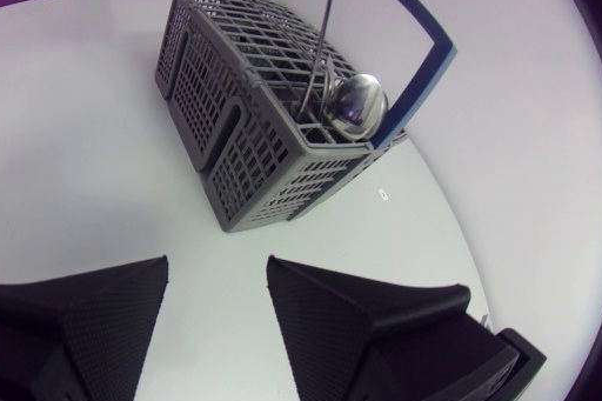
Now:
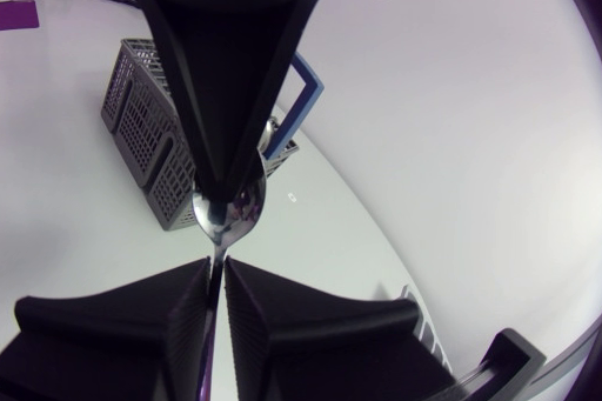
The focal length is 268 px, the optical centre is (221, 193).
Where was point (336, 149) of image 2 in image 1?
[428, 140]
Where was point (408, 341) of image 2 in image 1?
on the gripper
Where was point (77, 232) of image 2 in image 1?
[105, 227]
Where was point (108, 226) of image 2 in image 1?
[148, 221]
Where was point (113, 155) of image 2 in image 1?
[166, 128]
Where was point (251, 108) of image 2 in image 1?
moved
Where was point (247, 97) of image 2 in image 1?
moved
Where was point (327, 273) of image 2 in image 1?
hidden
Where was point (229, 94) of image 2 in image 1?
moved
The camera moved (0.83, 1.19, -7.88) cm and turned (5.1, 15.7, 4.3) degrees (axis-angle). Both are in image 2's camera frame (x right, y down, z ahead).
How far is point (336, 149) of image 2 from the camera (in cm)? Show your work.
Match in image 1: (428, 140)
Lens distortion: too large to triangulate
Depth by eye ≈ 65.0 cm
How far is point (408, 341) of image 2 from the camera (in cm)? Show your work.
Match in image 1: it moves with the camera, so can't triangulate
Depth by eye ≈ 3.4 cm
